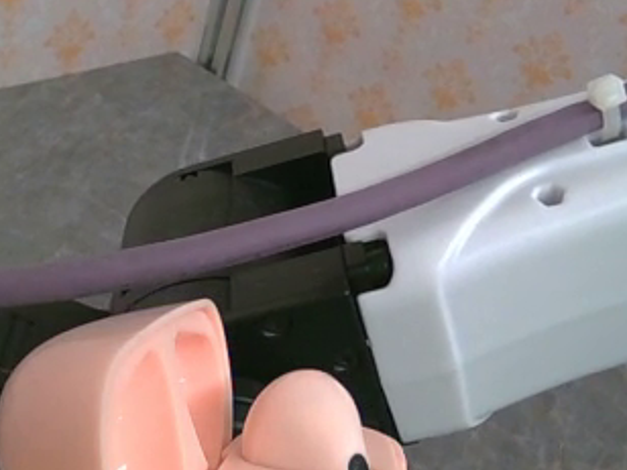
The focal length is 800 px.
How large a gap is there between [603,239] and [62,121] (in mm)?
627

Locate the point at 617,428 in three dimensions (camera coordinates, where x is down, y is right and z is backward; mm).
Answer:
(146, 229, -602)

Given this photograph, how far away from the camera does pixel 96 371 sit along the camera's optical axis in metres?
0.062

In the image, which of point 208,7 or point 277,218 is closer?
point 277,218

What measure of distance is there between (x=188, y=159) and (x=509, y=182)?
578 millimetres

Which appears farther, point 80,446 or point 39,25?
point 39,25

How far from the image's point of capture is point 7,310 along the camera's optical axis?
20.1 cm

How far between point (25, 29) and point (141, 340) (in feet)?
2.352

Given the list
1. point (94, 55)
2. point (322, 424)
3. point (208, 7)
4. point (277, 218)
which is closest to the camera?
point (322, 424)

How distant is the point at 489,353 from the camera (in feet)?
0.548

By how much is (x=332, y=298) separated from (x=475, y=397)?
44 millimetres

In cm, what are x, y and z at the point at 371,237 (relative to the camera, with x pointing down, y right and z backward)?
(0.1, 1.2, -16.6)

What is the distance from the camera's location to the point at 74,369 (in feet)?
0.207

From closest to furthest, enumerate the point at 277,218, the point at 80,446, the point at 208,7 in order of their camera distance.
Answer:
the point at 80,446, the point at 277,218, the point at 208,7

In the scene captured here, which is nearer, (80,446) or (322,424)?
(80,446)

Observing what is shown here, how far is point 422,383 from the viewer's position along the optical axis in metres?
0.166

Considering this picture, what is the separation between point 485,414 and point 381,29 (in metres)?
0.690

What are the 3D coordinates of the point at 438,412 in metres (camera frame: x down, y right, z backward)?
(0.038, 0.027, -0.171)

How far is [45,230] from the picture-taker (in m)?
0.581

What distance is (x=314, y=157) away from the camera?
0.627ft

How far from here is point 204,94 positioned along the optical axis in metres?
0.838

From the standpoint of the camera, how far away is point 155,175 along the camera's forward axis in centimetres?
68.7

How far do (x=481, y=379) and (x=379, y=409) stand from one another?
0.074ft
